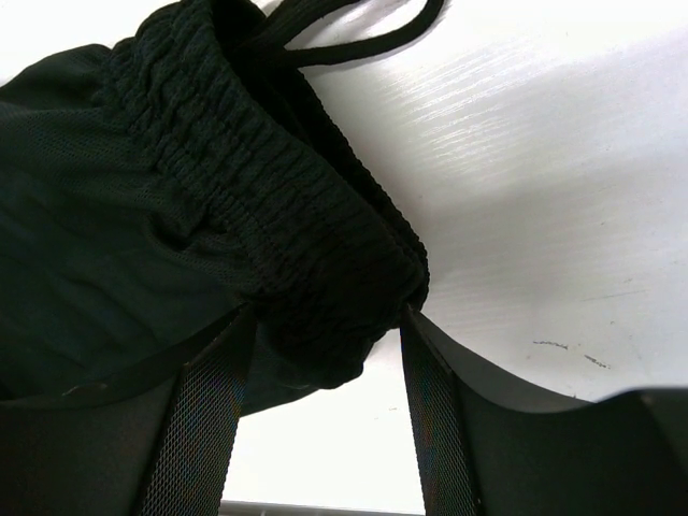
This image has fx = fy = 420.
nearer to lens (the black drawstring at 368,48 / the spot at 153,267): the black drawstring at 368,48
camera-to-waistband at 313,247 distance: 0.140 m
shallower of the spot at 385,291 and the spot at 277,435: the spot at 385,291
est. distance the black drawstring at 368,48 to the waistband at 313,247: 0.079 m
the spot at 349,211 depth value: 0.138 m
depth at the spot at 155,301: 0.247 m
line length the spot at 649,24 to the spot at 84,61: 0.192 m
